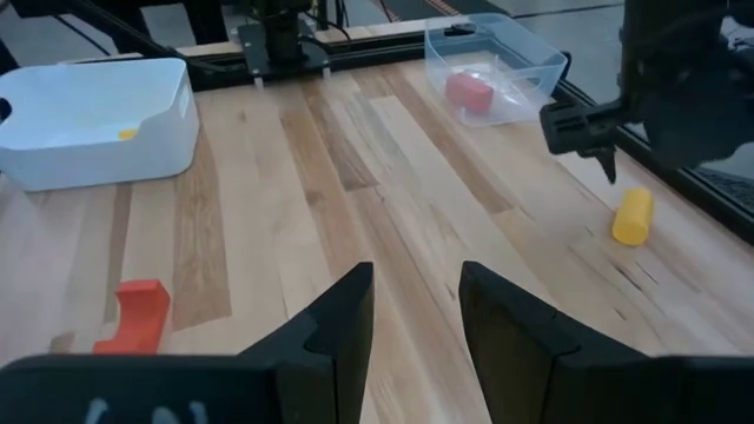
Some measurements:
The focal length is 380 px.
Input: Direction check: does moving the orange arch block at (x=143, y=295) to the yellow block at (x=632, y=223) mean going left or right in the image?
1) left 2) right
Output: 2)
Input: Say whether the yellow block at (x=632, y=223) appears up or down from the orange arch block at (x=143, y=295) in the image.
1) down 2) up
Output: 2)
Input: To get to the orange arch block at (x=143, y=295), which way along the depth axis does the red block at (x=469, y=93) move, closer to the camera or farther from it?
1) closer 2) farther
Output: 1)
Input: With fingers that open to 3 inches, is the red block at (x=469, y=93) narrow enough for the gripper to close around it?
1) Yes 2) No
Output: 1)
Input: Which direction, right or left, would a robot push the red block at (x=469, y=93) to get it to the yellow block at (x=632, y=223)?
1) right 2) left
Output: 1)
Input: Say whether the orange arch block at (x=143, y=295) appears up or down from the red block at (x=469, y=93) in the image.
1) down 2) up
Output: 1)
